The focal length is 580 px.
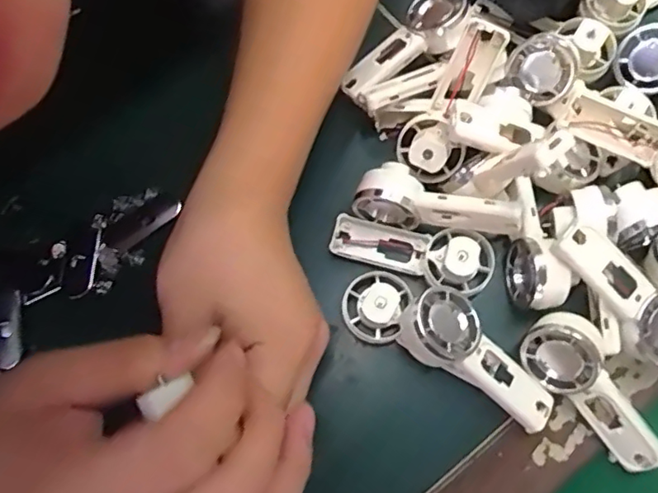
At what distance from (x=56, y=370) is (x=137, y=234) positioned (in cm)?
15.0

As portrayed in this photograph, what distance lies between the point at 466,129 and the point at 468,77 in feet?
0.134

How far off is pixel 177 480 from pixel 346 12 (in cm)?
26.6

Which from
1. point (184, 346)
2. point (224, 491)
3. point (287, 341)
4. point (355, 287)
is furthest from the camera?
point (355, 287)

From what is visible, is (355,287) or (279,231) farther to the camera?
(355,287)

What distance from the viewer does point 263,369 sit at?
24.9cm

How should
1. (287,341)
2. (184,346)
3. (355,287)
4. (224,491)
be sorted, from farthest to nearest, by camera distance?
(355,287) > (287,341) > (184,346) > (224,491)

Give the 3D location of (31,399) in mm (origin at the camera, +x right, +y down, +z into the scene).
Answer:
(-110, 57, 215)

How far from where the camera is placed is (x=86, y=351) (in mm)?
227

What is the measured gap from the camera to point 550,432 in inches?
12.52

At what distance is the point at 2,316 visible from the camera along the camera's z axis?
35.3 cm

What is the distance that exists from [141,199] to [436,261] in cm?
18.8

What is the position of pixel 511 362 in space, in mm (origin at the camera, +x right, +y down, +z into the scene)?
(99, 63, 312)

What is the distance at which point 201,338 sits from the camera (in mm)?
232

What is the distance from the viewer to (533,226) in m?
0.322

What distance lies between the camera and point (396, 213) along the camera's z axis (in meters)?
0.347

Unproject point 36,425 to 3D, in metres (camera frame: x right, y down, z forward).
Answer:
(-0.105, 0.064, 0.208)

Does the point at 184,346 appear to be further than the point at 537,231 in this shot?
No

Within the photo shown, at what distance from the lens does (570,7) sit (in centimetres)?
36.7

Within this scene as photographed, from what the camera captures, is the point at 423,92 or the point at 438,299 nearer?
the point at 438,299

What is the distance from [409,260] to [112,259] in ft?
0.592

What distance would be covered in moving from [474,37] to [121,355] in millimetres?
247

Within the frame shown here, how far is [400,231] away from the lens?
0.346 meters
